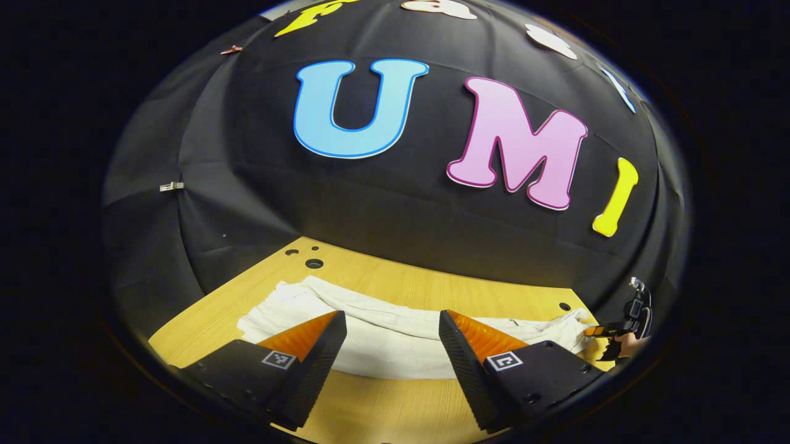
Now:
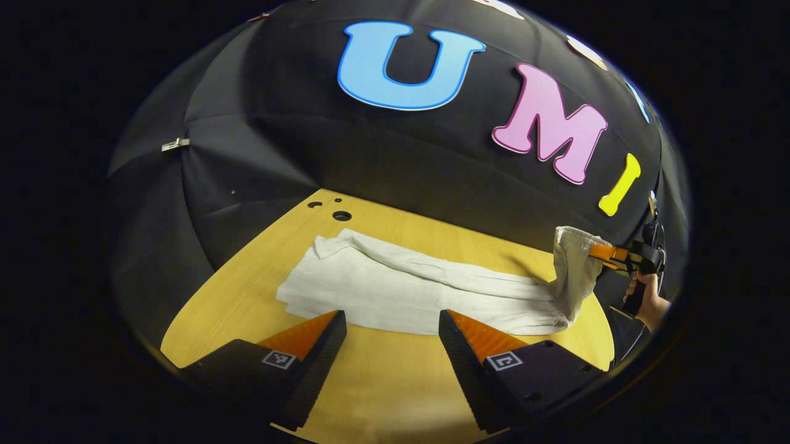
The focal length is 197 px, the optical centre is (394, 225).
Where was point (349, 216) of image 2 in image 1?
[321, 263]
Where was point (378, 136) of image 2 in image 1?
[338, 186]
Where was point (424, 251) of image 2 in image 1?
[386, 299]
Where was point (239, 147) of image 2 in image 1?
[227, 195]
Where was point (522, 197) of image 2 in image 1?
[498, 234]
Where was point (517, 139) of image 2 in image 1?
[477, 171]
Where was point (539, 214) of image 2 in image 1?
[523, 250]
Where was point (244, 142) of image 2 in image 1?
[231, 191]
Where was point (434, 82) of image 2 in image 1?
[378, 122]
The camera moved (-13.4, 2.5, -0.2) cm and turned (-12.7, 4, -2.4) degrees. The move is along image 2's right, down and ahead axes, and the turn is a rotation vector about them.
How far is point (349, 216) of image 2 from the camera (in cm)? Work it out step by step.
Match in image 1: (321, 263)
Lens distortion: too large to triangulate
Depth ≈ 55.5 cm
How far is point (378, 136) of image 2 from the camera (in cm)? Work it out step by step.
Match in image 1: (338, 186)
Lens distortion: too large to triangulate
Depth ≈ 45.2 cm
